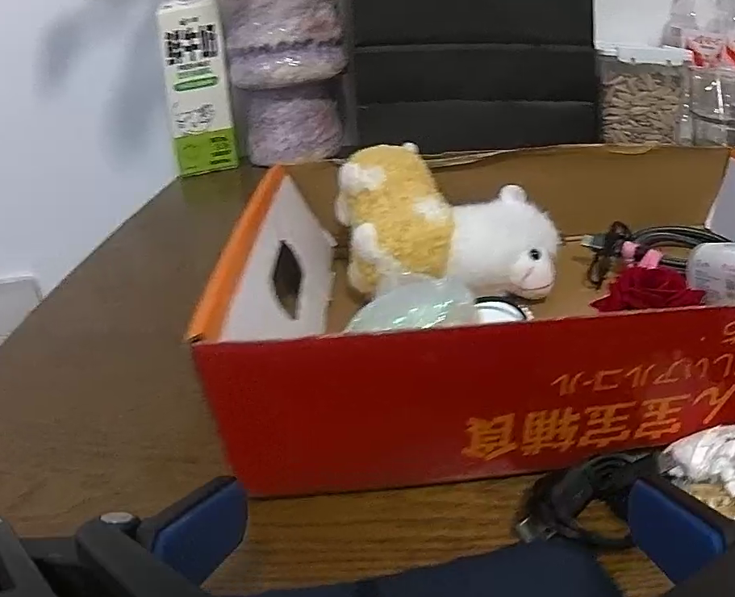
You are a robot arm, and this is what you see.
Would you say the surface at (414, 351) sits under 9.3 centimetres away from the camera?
no

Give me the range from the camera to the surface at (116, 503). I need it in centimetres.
23.0

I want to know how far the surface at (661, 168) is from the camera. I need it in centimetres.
38.7

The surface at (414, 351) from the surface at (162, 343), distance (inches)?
8.2

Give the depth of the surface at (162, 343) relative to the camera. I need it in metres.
0.345

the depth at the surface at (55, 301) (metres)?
0.419

